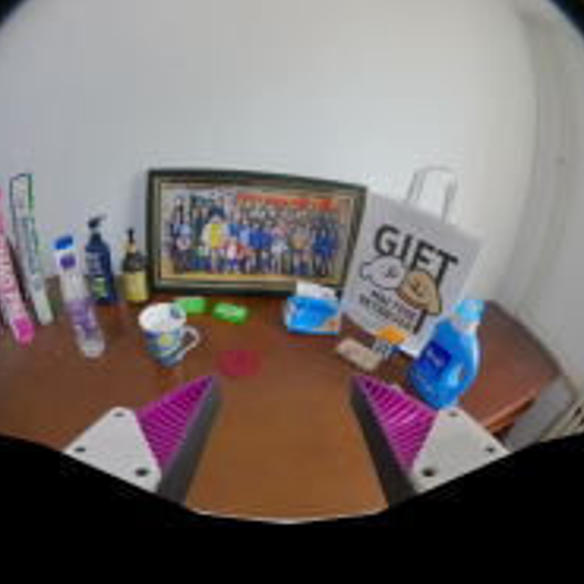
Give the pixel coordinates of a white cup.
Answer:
(168, 329)

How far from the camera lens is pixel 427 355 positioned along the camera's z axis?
52.8cm

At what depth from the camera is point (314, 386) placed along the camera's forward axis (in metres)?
0.54

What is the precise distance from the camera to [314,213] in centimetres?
74.4

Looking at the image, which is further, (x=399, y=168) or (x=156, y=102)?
(x=399, y=168)

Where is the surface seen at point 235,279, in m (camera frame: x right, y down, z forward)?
(-0.160, -0.034, 0.764)

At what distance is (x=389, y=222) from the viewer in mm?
601

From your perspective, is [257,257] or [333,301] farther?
[257,257]

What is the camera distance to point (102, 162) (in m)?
0.58

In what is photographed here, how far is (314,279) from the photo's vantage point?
0.82 m

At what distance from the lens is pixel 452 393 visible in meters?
0.47

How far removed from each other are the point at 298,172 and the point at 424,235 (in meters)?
0.39

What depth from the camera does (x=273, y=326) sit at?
68.9 cm

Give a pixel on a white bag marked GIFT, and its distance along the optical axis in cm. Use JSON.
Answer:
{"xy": [415, 269], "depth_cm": 58.9}

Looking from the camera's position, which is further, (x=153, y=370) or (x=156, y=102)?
(x=156, y=102)

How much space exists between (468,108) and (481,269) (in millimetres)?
741

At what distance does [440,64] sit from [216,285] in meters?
1.07

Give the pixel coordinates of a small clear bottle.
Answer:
[86, 326]

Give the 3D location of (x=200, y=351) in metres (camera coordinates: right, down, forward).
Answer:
(-0.199, 0.133, 0.573)

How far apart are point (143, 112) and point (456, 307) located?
91.9 centimetres
